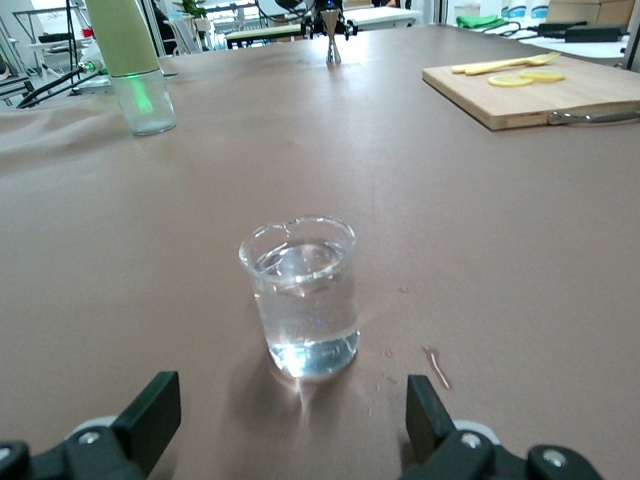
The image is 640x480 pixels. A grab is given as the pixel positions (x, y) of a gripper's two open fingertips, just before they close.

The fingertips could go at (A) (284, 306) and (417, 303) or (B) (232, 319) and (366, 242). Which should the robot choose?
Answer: B

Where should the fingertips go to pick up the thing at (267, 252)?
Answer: [[241, 283], [378, 282]]

